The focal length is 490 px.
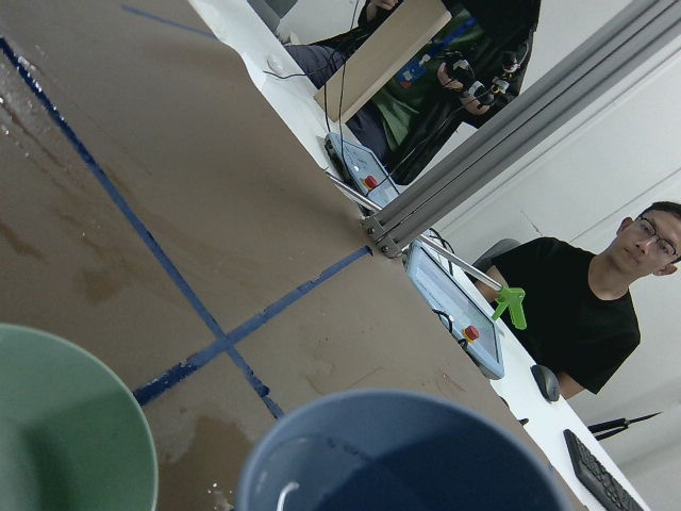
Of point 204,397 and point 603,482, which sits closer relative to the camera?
point 204,397

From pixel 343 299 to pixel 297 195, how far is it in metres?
0.153

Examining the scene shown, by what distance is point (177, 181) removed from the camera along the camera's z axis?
17.21 inches

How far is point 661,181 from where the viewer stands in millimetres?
2250

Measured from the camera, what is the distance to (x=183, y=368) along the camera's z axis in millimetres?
317

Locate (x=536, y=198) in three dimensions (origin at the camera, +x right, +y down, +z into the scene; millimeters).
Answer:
(961, -273, 2427)

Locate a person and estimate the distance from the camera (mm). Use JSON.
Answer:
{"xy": [596, 308], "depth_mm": 1478}

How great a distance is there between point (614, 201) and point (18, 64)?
248.7 cm

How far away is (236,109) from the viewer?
0.632 m

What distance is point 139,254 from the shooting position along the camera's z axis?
1.143 ft

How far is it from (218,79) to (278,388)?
0.444 metres

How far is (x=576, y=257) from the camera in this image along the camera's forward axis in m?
1.557

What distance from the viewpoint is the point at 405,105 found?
1556 millimetres

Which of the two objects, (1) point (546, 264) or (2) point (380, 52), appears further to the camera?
(1) point (546, 264)

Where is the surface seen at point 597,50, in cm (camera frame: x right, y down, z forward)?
(29.0, -23.1, 55.7)

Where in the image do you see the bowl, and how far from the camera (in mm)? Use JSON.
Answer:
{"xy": [64, 425], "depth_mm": 223}

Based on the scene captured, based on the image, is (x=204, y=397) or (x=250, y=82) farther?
(x=250, y=82)

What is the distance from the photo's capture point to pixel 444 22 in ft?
4.058

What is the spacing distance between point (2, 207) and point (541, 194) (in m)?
2.448
